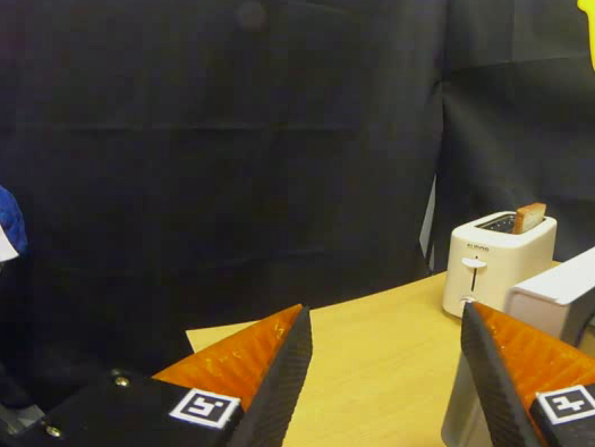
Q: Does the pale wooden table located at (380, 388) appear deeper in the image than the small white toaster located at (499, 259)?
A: No.
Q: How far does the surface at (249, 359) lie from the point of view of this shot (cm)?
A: Approximately 11.6 cm.
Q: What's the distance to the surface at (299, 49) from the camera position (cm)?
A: Approximately 80.3 cm.
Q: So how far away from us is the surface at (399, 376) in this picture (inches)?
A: Approximately 16.6 in.
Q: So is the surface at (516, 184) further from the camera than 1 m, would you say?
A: No.
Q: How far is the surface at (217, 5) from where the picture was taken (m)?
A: Approximately 0.709 m.
